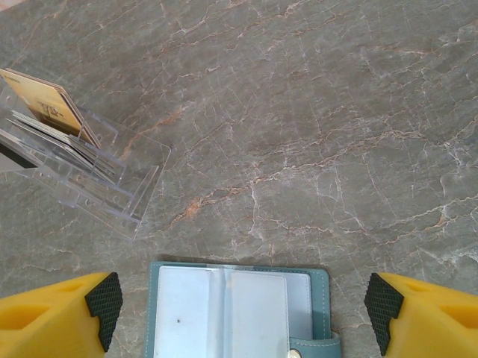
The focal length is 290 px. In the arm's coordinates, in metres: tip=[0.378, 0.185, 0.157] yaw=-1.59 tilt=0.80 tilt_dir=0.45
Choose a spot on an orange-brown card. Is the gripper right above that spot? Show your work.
Orange-brown card: at (48, 104)
Spot straight below the gripper: (322, 265)
Error right in the image: about -0.177 m
Error up in the image: about 0.119 m
Image right, in the arm's axes = (cos(yaw), sin(yaw)) = (cos(-1.59), sin(-1.59)) = (-0.019, -1.000)
Image up, in the arm's axes = (-sin(yaw), cos(yaw)) = (1.000, -0.019)
Move = error right * image right + error up * image up = -0.177 * (-0.019, -1.000) + 0.119 * (1.000, -0.019) = (0.122, 0.175) m
New position = tip + move = (0.378, 0.185) + (0.122, 0.175) = (0.500, 0.360) m
Distance to move = sqrt(0.122^2 + 0.175^2) = 0.213 m
Lined up (within 0.02 m)? 0.213 >= 0.02, so no
